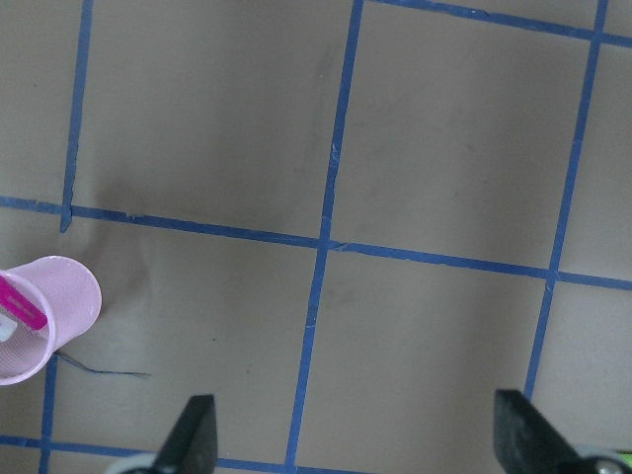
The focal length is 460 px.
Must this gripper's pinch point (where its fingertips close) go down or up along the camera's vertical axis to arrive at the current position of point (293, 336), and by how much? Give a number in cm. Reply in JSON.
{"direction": "down", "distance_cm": 4.2}

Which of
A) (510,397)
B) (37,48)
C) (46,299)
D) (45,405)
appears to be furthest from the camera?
(45,405)

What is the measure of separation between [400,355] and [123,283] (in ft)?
0.935

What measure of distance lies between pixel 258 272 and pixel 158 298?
0.330 ft

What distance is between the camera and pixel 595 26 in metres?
0.447

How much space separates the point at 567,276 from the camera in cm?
47.3

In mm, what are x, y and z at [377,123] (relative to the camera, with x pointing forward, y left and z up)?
(445, -58, 110)

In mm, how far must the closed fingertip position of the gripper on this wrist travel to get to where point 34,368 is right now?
300

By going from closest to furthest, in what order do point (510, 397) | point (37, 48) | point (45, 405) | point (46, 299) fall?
point (510, 397) < point (46, 299) < point (37, 48) < point (45, 405)

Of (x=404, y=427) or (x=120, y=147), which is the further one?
(x=404, y=427)

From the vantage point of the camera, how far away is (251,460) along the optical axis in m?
0.475

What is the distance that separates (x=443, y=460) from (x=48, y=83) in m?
0.543

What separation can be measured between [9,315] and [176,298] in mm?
146

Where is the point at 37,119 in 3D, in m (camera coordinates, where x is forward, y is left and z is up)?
(0.425, 0.261, 0.109)

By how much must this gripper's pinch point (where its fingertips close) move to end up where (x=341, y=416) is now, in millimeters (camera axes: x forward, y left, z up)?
(315, -12, -128)

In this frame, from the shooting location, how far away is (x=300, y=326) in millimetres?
462

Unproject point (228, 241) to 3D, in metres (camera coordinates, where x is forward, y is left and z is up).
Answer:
(0.448, 0.087, -0.004)

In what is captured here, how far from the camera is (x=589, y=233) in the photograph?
1.540 feet

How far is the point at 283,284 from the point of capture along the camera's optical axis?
456 millimetres

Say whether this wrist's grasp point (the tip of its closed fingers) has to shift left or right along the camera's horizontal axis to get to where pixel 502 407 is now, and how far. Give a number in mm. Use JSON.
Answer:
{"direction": "right", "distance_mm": 44}

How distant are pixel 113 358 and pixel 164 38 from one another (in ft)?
1.025

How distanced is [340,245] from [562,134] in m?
0.247

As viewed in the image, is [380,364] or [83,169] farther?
[380,364]

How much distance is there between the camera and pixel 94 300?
0.429 metres

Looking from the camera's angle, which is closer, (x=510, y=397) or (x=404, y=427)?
(x=510, y=397)

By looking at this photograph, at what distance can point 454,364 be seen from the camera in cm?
47.7

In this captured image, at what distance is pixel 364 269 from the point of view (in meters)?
0.460
